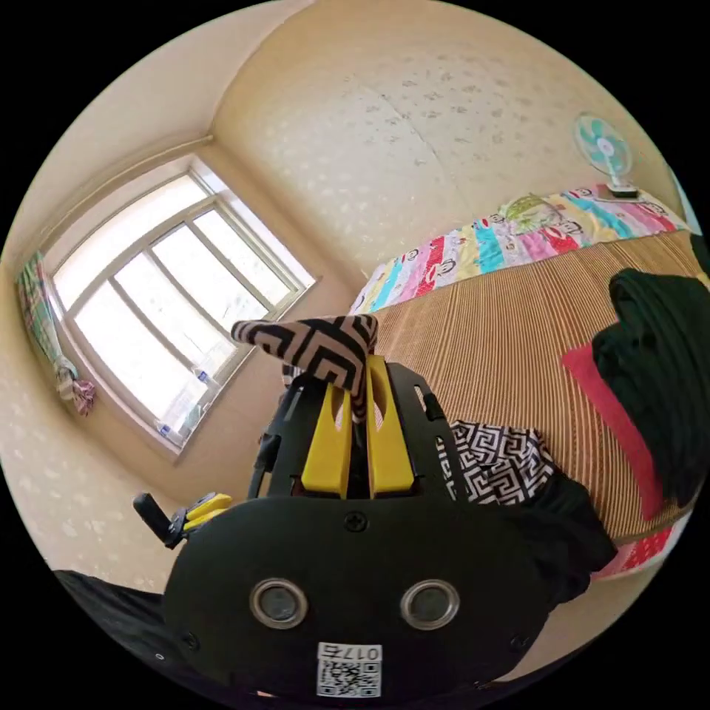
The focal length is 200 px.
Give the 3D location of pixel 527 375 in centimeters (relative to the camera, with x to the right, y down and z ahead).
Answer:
(43.0, 3.2, 39.8)

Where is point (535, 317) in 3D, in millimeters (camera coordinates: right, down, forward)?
(554, -134, 468)

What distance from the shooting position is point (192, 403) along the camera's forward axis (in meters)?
1.340

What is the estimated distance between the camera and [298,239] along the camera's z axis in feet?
6.328

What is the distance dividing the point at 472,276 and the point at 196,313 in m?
2.033

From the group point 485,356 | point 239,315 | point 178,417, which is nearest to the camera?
point 485,356

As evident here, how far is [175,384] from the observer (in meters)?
1.277

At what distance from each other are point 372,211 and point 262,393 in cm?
183.6

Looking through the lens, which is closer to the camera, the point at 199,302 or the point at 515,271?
the point at 515,271

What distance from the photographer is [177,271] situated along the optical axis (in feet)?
4.456

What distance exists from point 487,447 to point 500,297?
0.557m

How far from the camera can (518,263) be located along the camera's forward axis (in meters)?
0.656

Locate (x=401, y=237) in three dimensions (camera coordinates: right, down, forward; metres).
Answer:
(0.435, -1.120, 1.631)

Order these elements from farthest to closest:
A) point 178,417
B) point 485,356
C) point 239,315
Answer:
point 239,315 > point 178,417 > point 485,356

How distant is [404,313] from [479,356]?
534 millimetres

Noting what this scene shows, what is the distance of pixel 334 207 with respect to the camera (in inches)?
64.15

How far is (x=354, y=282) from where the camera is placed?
225.1 cm

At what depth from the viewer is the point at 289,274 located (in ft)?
6.775

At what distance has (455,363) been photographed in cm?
59.1

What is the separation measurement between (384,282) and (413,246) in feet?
1.722

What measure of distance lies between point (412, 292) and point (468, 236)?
641 mm

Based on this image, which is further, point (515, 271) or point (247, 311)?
point (247, 311)

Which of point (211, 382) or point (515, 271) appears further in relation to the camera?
point (211, 382)
